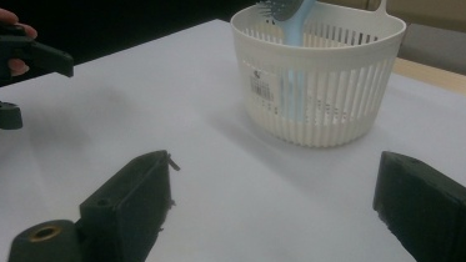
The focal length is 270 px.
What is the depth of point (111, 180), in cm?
7.5
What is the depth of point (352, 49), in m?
0.19
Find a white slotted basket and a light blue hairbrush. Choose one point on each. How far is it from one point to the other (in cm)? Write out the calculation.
White slotted basket: at (351, 91), depth: about 22.1 cm
Light blue hairbrush: at (290, 10), depth: about 26.2 cm
Difference in the image plane: about 9.7 cm
Depth difference = 26.2 - 22.1 = 4.1 cm
Total distance = sqrt(difference in the image plane^2 + depth difference^2) = sqrt(9.7^2 + 4.1^2) = 10.5 cm
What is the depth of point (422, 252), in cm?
7.4
